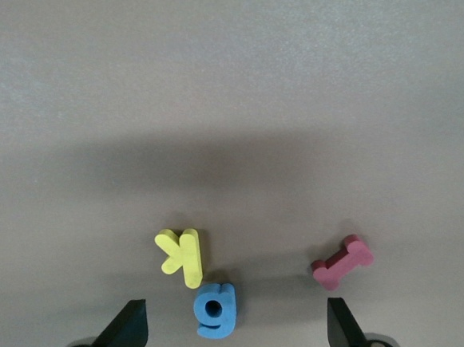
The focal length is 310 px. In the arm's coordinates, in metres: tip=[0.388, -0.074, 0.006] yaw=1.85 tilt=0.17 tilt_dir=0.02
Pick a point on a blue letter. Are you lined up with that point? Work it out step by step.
Blue letter: at (216, 310)
Spot straight below the gripper: (239, 290)
Gap right in the picture ≈ -0.014 m
Gap up in the picture ≈ -0.013 m
Picture right, in the arm's axes = (cos(yaw), sin(yaw)) = (cos(1.85), sin(1.85)) = (-0.276, 0.961)
Picture up, in the arm's axes = (-sin(yaw), cos(yaw)) = (-0.961, -0.276)
Move = gap right · picture right + gap up · picture up = -0.014 · (-0.276, 0.961) + (-0.013) · (-0.961, -0.276) = (0.016, -0.010) m
Goal = tip + move = (0.388, -0.074) + (0.016, -0.010) = (0.404, -0.084) m
Length of the move = √(0.016² + (-0.010)²) = 0.019 m
Lined up (within 0.02 m)? 0.019 < 0.02, so yes
